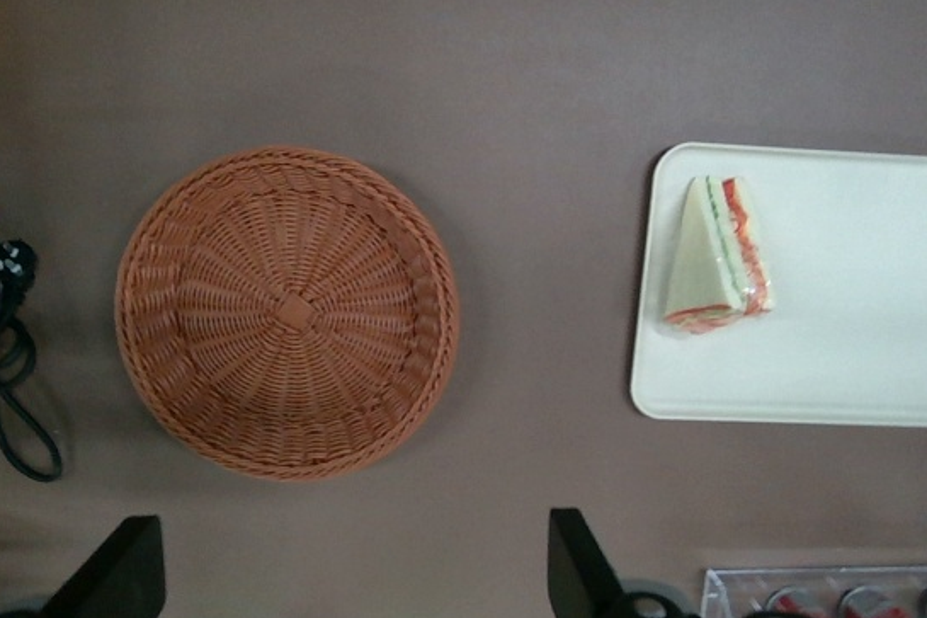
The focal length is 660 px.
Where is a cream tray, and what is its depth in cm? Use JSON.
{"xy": [868, 320], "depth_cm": 64.7}
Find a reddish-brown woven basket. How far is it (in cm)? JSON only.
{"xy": [288, 312], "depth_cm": 61.1}
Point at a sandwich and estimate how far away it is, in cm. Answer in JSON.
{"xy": [718, 256], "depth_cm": 57.4}
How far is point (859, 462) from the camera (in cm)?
67.6
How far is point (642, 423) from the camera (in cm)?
66.0
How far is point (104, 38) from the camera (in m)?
0.570
